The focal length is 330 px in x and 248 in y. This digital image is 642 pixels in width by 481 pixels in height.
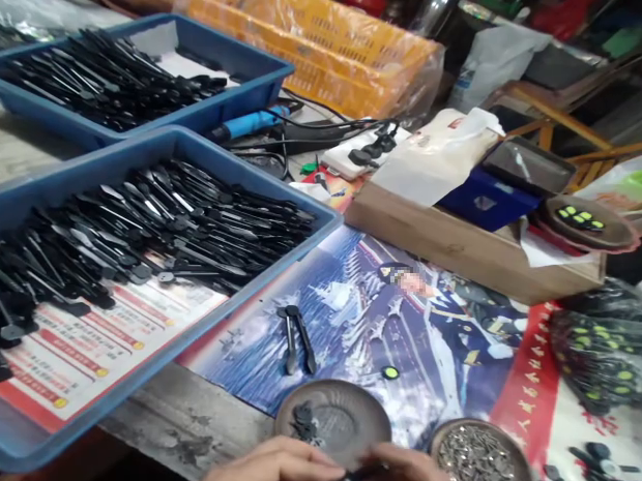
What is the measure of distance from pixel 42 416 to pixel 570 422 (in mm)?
586

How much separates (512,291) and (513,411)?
0.221 m

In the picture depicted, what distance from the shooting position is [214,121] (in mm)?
570

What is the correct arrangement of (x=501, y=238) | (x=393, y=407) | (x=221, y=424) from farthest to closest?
1. (x=501, y=238)
2. (x=393, y=407)
3. (x=221, y=424)

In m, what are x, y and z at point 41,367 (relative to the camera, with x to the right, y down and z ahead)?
(-0.257, 0.152, 0.240)

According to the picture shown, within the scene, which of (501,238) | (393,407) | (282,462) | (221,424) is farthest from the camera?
(501,238)

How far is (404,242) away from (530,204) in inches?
6.17

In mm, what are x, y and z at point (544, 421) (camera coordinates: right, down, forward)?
(269, 291, 394)

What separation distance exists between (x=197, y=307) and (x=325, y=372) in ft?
0.570

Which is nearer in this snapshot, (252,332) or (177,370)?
(177,370)

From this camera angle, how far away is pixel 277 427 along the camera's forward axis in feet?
0.881

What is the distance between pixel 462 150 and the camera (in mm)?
415

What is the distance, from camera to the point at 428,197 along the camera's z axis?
0.456 meters

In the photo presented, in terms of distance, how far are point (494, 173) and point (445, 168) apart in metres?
0.067

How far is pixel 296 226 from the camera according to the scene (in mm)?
434

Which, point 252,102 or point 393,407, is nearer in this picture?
point 393,407

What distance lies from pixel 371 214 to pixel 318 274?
14.8 cm

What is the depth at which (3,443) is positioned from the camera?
0.503 feet

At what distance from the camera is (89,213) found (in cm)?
35.8

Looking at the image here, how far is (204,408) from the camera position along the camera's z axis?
0.872 ft

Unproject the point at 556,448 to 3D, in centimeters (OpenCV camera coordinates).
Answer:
(27.4, 32.0, 37.3)

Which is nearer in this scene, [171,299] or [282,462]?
[282,462]

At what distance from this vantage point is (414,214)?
19.09 inches
